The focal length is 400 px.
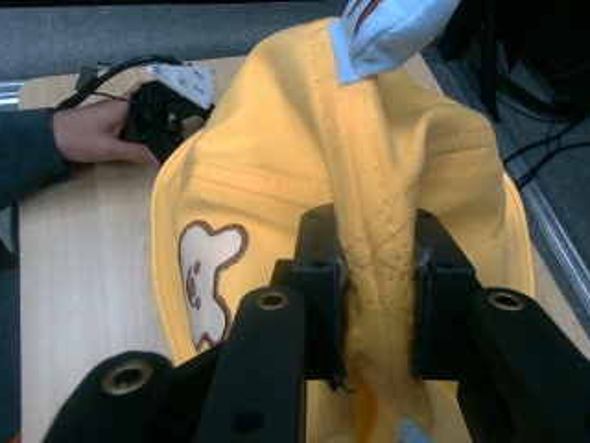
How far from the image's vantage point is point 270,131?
11.4 cm

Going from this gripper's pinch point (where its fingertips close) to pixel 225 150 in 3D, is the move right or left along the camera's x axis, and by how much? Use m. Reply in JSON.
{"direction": "left", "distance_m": 0.038}

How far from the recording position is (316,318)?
0.08 m

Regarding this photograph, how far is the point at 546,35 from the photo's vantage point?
136.6 centimetres

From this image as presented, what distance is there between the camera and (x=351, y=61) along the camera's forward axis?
82mm

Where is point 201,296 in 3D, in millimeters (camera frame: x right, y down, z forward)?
(-28, 23, 124)

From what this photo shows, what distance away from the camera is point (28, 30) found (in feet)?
4.79

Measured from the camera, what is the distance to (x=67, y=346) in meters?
0.41

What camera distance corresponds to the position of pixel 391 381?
3.40 inches

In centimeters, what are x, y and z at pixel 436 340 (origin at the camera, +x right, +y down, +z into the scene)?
(2.8, 2.4, 7.8)

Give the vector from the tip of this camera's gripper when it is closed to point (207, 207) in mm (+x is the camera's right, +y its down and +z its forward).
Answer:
(-44, -11, 15)

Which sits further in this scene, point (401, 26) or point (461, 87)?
point (461, 87)

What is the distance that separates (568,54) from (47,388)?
165.9cm

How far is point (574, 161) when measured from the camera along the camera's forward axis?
1427 mm

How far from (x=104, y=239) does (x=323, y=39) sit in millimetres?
444

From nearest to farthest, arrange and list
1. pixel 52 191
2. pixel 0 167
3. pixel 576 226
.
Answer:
1. pixel 0 167
2. pixel 52 191
3. pixel 576 226

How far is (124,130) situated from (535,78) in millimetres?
1686

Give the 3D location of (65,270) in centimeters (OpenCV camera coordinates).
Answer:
(-24.4, 5.2, 44.6)

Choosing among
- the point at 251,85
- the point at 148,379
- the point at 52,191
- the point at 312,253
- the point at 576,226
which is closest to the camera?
the point at 148,379

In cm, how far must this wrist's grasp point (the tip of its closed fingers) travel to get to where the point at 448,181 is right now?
3.4

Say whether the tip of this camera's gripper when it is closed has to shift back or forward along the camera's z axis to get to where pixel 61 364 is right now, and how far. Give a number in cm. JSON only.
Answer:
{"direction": "forward", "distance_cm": 29.2}

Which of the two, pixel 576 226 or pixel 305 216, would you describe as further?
pixel 576 226

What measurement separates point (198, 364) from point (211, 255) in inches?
2.17

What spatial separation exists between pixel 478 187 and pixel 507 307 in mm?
61

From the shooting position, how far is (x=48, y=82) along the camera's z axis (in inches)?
22.35

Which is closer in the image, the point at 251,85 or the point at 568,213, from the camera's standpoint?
the point at 251,85

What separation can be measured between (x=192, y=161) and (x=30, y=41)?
5.522ft
